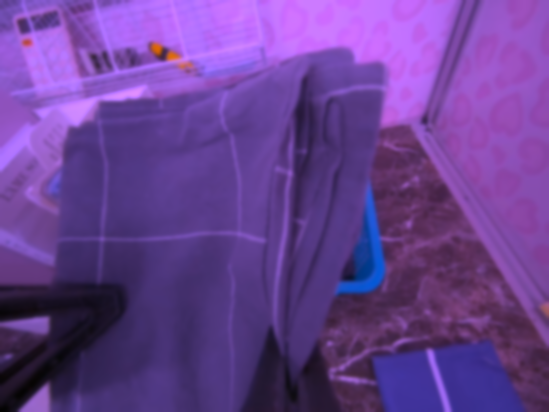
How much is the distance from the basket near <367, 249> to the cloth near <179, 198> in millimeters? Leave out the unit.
288
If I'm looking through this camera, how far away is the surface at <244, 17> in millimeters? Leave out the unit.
451
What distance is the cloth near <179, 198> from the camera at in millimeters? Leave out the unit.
136
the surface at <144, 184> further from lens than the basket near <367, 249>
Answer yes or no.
No
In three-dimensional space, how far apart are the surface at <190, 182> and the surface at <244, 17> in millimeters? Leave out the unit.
456
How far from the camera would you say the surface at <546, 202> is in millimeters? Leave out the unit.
365
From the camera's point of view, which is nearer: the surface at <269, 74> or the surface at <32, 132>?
surface at <269, 74>
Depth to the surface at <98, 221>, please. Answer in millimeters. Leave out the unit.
139
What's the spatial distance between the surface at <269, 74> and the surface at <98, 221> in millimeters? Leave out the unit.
124
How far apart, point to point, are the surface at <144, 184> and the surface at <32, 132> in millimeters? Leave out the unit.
351
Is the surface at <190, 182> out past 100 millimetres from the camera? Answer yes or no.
Yes
